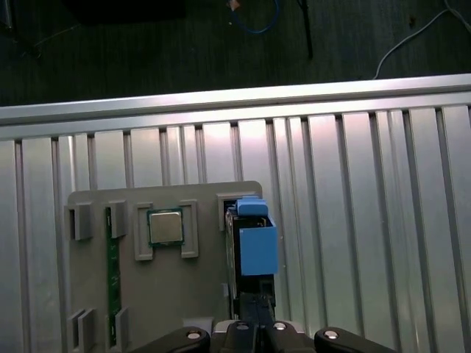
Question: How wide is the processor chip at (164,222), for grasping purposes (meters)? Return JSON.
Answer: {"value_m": 0.033}

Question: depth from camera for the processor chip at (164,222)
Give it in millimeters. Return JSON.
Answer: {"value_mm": 294}

